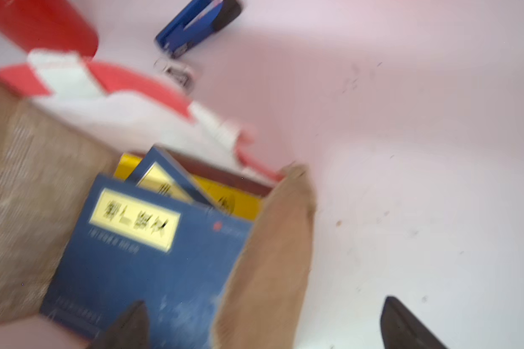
The side offset from the fingertips to the yellow label at (125, 215) works out to 15 centimeters left.
Measured sideways from the fingers, the position of the navy book at (156, 249) is 11 centimeters left.
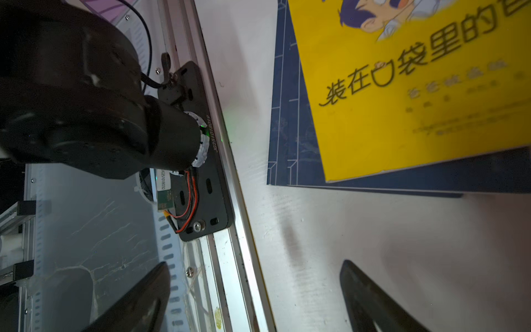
The side offset from the fingertips to the bright yellow book works out to 10 centimeters right.
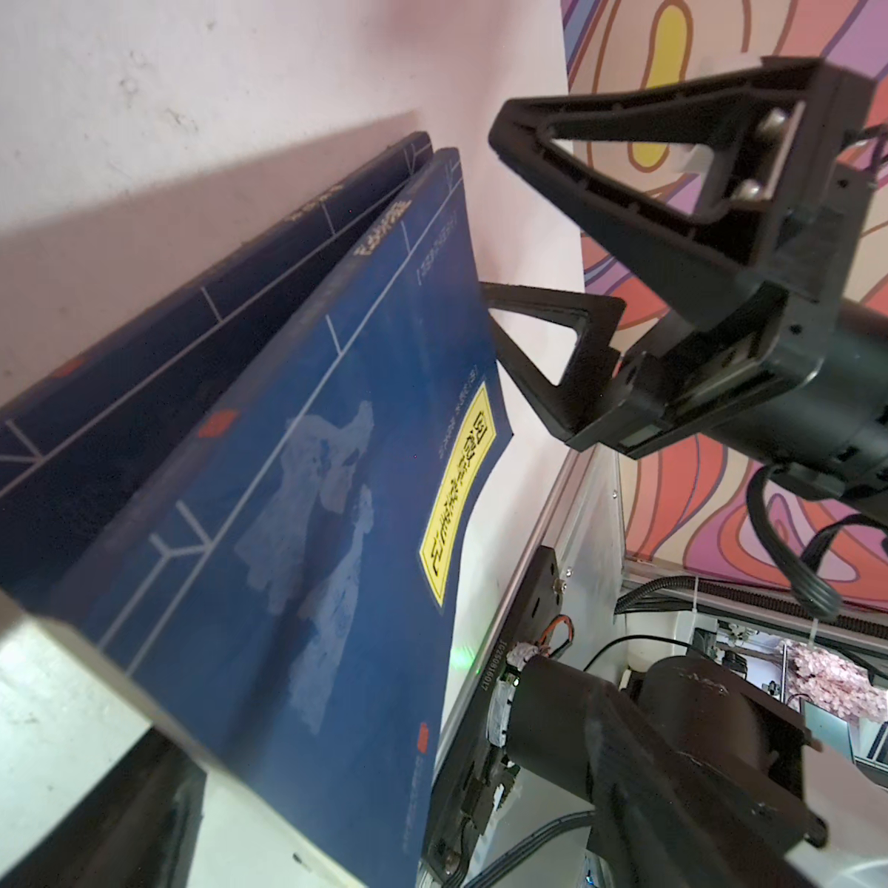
The side offset from the fingertips to the yellow label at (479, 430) works out to 4 centimeters right.
